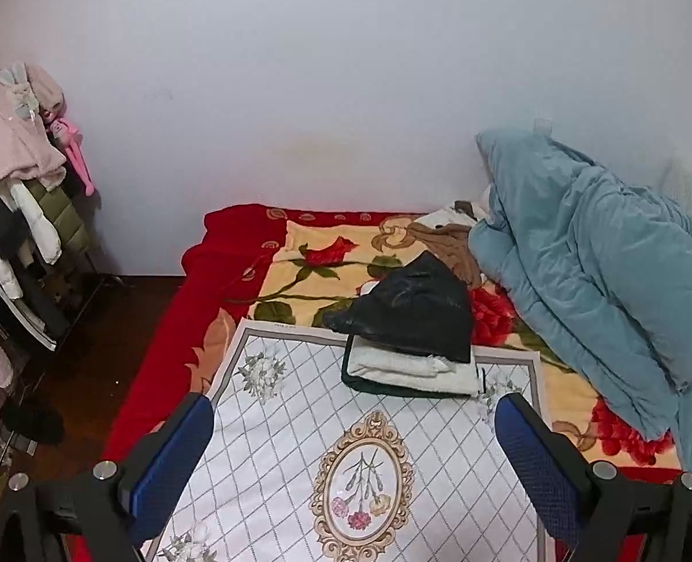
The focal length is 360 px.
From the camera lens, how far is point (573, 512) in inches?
2.29

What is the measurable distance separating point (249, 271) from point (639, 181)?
1.53 m

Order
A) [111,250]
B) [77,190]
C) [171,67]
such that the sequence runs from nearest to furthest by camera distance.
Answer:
1. [171,67]
2. [77,190]
3. [111,250]

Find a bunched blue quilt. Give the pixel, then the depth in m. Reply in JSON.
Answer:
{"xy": [598, 270], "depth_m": 0.757}

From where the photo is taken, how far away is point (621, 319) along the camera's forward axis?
2.281 ft

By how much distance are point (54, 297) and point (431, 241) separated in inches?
74.93

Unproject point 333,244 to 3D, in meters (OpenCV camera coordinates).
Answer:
(-0.044, -0.125, 1.206)

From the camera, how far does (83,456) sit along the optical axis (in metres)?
1.06

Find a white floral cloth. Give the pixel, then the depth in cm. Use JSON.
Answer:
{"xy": [292, 478], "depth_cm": 63.6}

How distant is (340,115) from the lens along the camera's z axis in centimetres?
109.6

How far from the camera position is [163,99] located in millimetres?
1072

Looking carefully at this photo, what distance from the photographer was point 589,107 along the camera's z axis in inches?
35.54

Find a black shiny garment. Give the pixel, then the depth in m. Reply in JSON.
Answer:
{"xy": [410, 308], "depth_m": 0.706}

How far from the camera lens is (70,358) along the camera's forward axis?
142.7 centimetres

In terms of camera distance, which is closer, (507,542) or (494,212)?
(507,542)

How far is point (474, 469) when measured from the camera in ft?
2.00

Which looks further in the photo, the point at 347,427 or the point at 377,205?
the point at 377,205

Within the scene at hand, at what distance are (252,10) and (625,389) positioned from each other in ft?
4.91

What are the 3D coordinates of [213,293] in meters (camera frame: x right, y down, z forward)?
(-0.406, 0.037, 1.039)

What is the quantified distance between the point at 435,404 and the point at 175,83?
1308 mm
